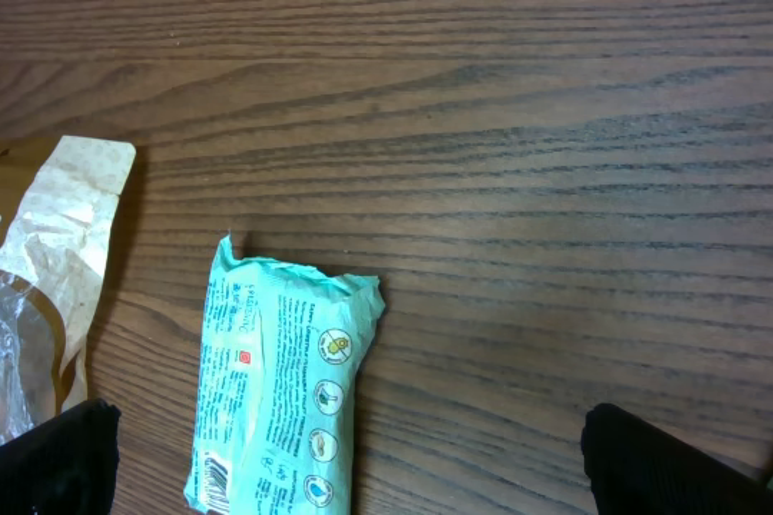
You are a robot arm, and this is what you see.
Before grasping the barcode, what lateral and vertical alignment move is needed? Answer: left 61 millimetres, down 91 millimetres
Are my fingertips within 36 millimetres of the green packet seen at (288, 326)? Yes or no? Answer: no
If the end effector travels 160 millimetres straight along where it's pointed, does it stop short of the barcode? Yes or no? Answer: no
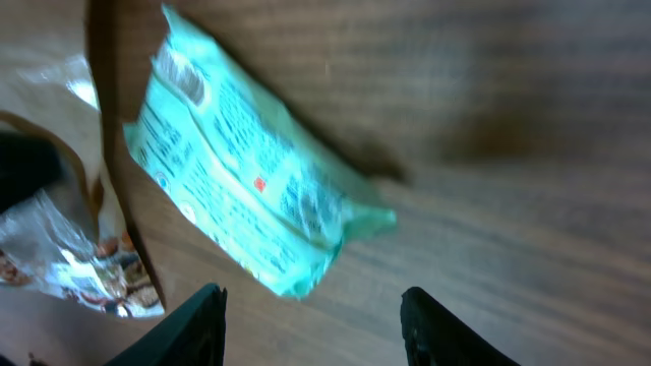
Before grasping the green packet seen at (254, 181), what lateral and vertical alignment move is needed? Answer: left 27 millimetres, up 17 millimetres
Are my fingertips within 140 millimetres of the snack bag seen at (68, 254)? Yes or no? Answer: no
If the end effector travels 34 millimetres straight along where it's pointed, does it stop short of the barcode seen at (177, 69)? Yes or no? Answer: yes
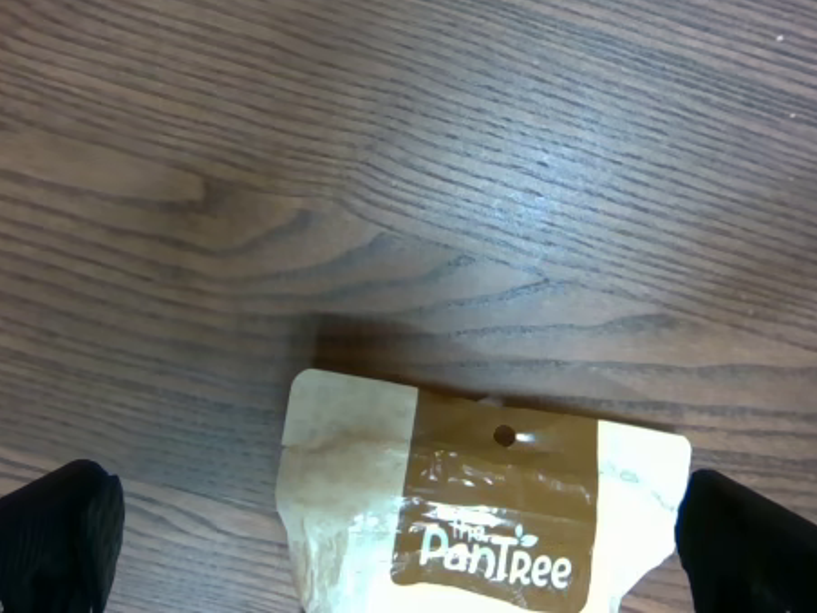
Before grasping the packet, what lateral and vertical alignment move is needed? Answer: right 25 millimetres, down 78 millimetres
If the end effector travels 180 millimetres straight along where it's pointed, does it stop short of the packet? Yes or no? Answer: no
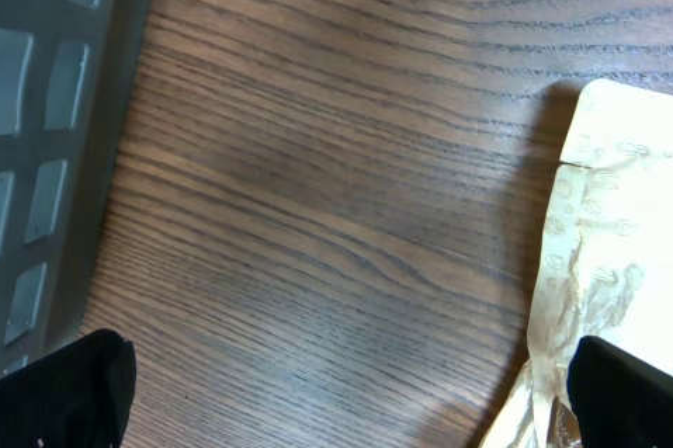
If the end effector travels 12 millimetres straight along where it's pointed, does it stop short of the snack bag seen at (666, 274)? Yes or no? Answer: yes
